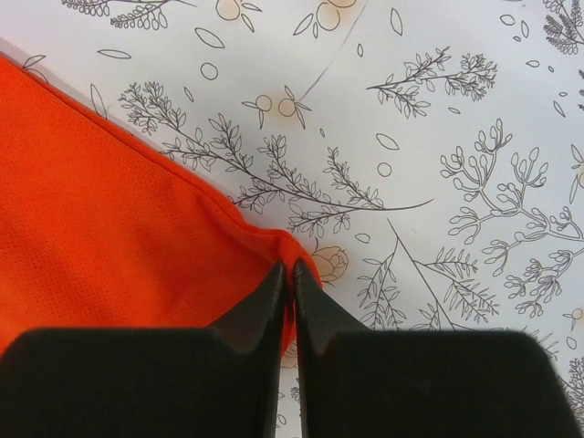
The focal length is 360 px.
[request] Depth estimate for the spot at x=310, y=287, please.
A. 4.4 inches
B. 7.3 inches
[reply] A. 4.4 inches
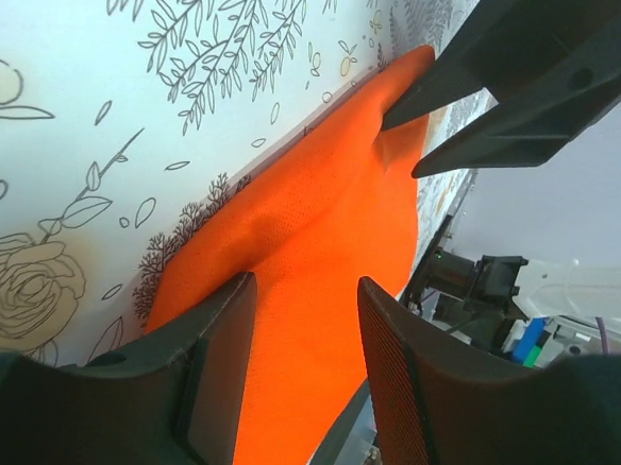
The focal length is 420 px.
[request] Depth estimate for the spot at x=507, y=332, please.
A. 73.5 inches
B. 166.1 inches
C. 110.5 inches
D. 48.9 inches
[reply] C. 110.5 inches
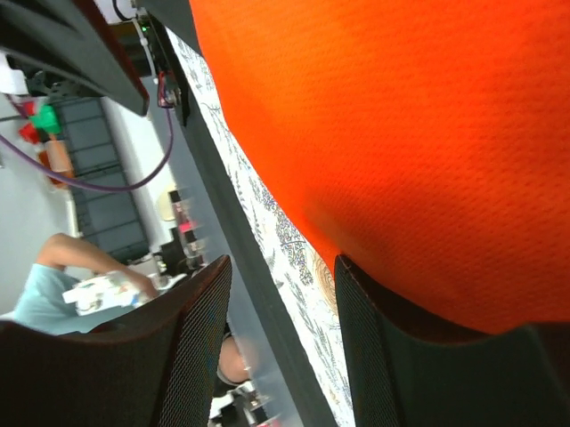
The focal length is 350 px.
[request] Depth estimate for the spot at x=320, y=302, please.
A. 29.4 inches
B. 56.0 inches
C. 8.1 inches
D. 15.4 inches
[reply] C. 8.1 inches
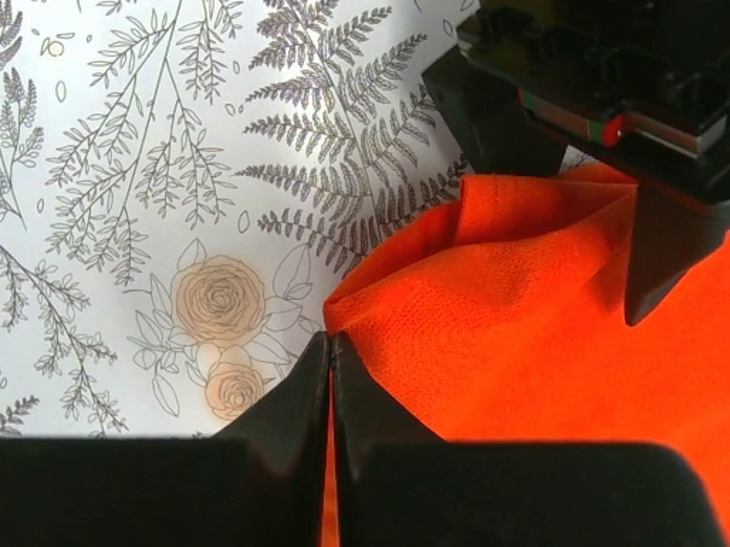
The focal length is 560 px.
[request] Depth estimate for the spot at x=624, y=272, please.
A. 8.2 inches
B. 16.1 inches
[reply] A. 8.2 inches
